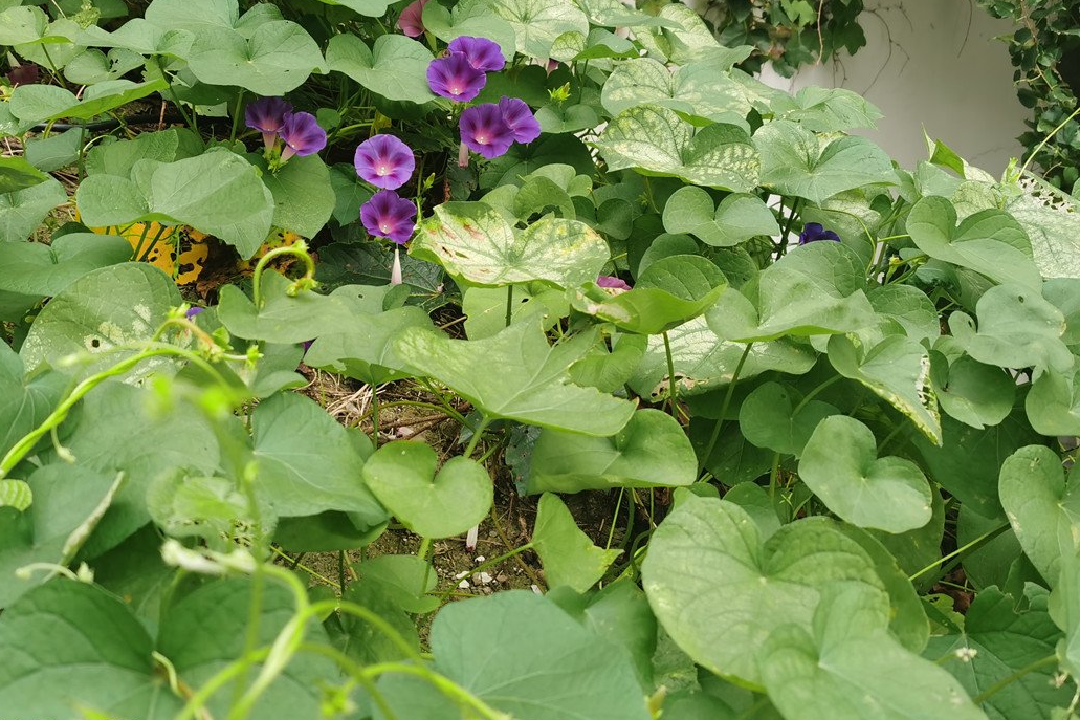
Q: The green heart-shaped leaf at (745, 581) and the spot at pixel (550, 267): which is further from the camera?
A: the spot at pixel (550, 267)
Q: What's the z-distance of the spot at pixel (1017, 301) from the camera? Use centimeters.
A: 64.5 centimeters
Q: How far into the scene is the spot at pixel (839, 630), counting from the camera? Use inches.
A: 17.4 inches
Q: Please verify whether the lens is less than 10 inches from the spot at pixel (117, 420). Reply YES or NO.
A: NO
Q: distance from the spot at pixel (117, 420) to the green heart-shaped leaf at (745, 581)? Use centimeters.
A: 28.4 centimeters
